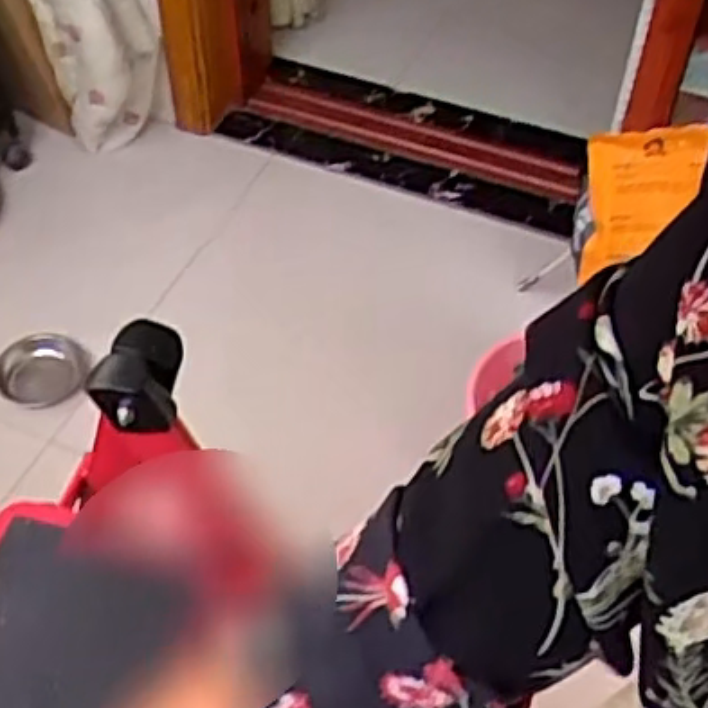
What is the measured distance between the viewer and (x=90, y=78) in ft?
5.787

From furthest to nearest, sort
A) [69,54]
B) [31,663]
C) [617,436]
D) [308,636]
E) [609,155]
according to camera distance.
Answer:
1. [69,54]
2. [609,155]
3. [31,663]
4. [308,636]
5. [617,436]

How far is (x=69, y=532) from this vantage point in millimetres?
642

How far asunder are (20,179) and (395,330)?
77.2 cm

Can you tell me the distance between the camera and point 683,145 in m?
1.412

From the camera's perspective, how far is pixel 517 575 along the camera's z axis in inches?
11.52

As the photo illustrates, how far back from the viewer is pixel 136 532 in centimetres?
65.2

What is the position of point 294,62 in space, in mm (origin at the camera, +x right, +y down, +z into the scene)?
(-128, -628, 2202)

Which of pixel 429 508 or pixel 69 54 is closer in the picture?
pixel 429 508

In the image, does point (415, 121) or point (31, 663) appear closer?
point (31, 663)

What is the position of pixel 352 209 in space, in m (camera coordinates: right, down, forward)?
(-0.003, -0.262, 1.865)

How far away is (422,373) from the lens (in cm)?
171.4

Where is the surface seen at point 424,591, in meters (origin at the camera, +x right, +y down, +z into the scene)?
(0.021, 0.071, 0.304)

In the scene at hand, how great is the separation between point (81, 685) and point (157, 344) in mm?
208

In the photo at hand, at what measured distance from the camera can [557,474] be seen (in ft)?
0.912

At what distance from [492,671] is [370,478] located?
130.9cm

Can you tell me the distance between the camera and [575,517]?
27.9cm

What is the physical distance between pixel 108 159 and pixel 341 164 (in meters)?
0.448

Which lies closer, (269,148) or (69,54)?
(69,54)

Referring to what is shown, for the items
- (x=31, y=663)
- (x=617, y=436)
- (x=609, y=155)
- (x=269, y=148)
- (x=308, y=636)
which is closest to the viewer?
(x=617, y=436)

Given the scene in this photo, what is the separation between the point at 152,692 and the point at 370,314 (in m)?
1.183

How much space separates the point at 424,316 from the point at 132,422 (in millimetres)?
1226

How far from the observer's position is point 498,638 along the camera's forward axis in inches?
11.85
